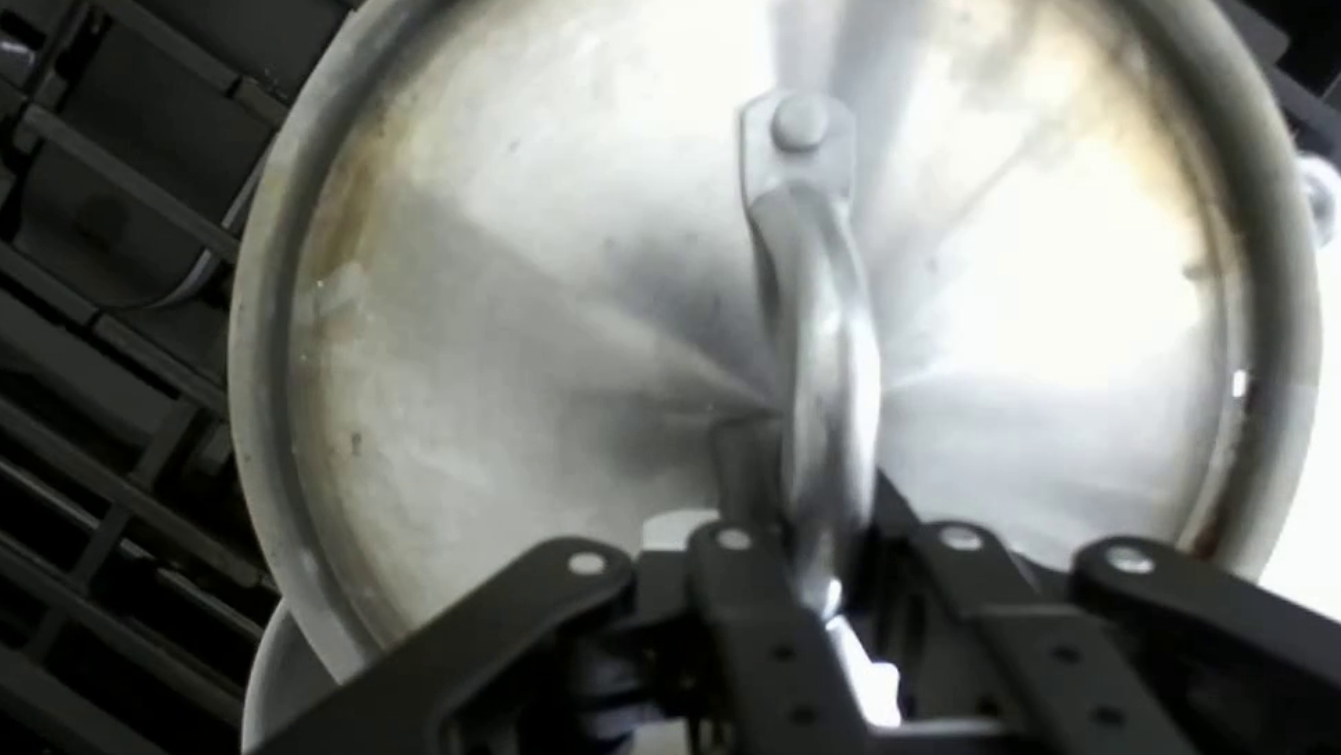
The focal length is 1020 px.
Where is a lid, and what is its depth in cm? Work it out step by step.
Position in the image: (502, 342)
Endpoints: (234, 305), (1290, 149)
Size in the image = √((1290 − 234)² + (305 − 149)²) = 1067 px
True size ≈ 19.2 cm
Distance = focal length × true size ÷ size in the image = 1020 × 19.2 ÷ 1067 = 18.4 cm
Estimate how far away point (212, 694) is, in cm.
39.5
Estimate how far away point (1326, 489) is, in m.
0.40
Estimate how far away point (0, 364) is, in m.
0.40
